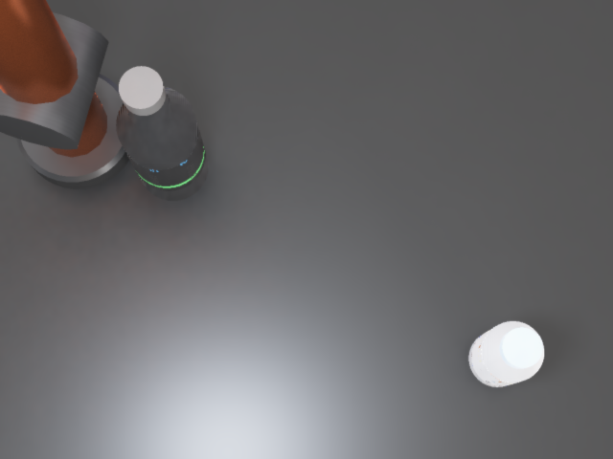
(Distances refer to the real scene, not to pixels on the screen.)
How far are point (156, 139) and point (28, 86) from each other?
0.341 ft

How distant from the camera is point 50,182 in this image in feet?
3.374

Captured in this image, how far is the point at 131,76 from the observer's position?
810mm

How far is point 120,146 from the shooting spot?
1.003m

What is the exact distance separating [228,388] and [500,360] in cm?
23.3

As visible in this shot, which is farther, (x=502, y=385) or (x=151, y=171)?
(x=502, y=385)

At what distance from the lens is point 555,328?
1.015 metres

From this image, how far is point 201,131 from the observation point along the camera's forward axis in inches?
41.04

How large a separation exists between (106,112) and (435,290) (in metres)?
0.315

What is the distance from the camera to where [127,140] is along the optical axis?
88.3 centimetres

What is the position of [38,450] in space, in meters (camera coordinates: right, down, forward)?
(-0.221, 0.183, 0.991)

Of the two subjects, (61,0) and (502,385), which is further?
(61,0)

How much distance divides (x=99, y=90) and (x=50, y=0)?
11.2 cm

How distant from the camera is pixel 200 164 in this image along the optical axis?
0.978 meters

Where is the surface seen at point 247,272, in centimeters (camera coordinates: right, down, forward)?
(-5.0, 3.6, 102.1)

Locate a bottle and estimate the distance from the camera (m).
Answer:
[160,136], 0.867 m

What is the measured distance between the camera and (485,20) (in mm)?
1064

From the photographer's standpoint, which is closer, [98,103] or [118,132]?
[118,132]
